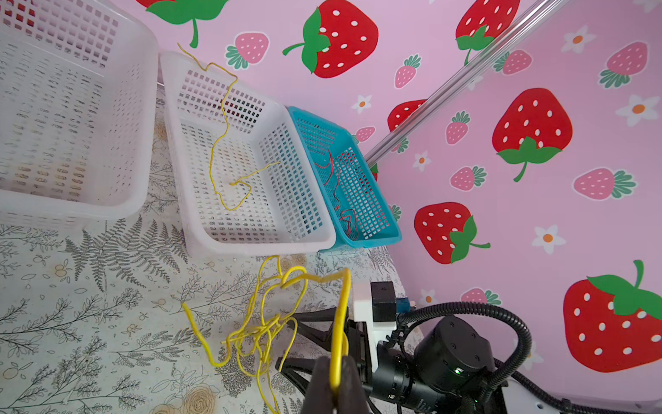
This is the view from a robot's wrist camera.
1. Distance of the surface at (56, 248) from the lens?
33.0 cm
2. Is the camera more than 100 cm away from the surface at (307, 298)?
no
3. how much farther is the surface at (161, 76) compared to the surface at (157, 369)
17.2 cm
4. Let me check the distance from the surface at (661, 164) to the surface at (499, 147).
29.6 cm
5. Distance of the surface at (379, 209) from the lens?
77.8 cm
6. Which one is more distant from the lens: the surface at (499, 147) or the surface at (661, 164)?
the surface at (499, 147)
7. Now find how far the surface at (379, 209) is from the surface at (161, 76).
55.4 cm
